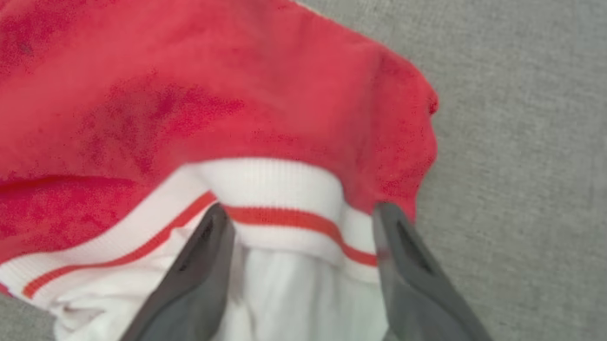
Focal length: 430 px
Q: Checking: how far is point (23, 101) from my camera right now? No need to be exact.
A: 12 centimetres.
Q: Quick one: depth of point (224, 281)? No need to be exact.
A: 9 centimetres.
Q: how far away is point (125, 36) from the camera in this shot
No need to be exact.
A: 11 centimetres.
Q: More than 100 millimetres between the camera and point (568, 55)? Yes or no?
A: Yes.
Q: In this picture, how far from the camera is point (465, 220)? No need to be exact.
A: 14 centimetres.
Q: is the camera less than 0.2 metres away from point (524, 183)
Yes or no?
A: Yes.
